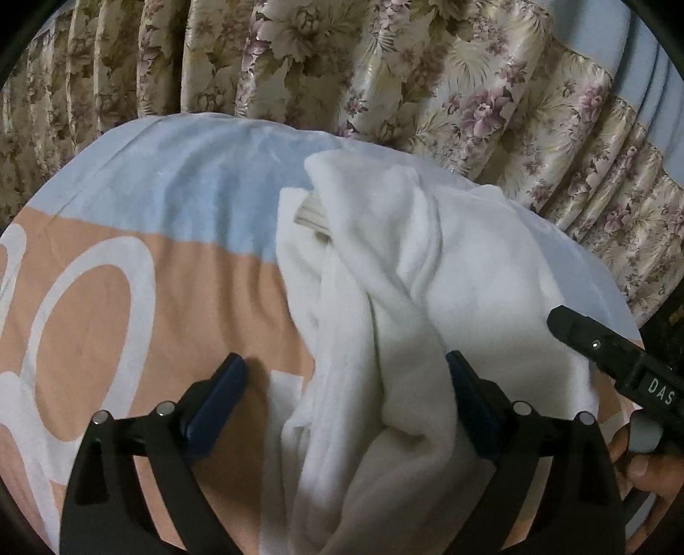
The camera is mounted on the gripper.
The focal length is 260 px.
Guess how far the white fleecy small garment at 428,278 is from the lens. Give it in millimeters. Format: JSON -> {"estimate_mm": 126}
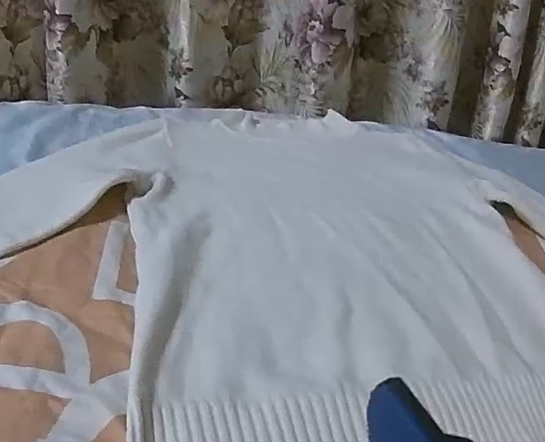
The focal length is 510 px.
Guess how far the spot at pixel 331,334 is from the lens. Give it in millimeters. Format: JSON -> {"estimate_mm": 345}
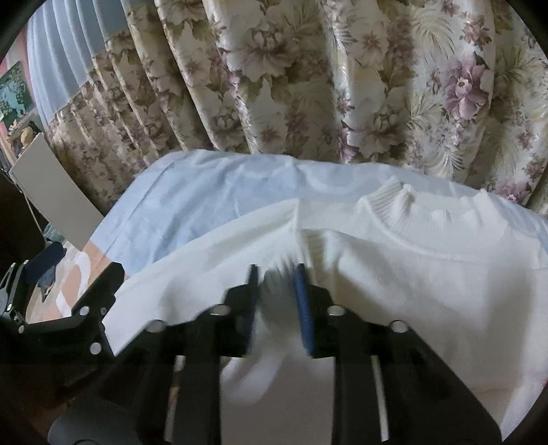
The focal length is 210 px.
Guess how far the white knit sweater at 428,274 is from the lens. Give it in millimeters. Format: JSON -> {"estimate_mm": 141}
